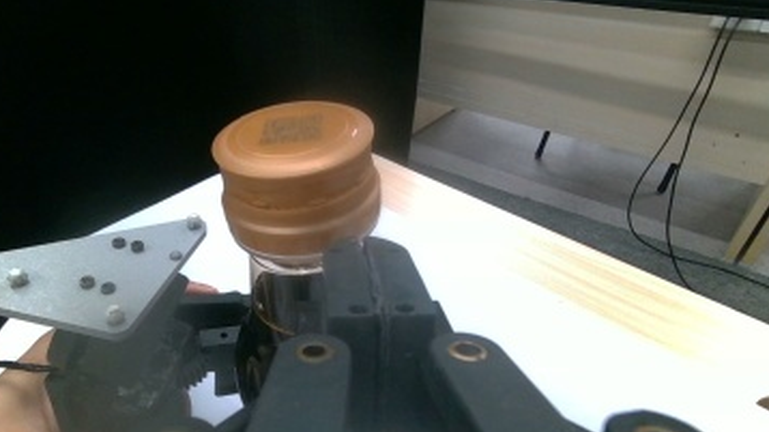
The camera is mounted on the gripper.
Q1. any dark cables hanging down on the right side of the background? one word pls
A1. Yes

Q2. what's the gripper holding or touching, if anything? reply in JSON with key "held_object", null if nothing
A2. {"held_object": "bottle with an orange-brown cap"}

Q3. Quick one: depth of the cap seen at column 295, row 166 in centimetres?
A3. 11.0 cm

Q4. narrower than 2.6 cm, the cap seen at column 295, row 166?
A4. No

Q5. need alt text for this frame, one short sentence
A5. A dark gripper holds a bottle with an orange-brown cap above a white and wood-grain tabletop.

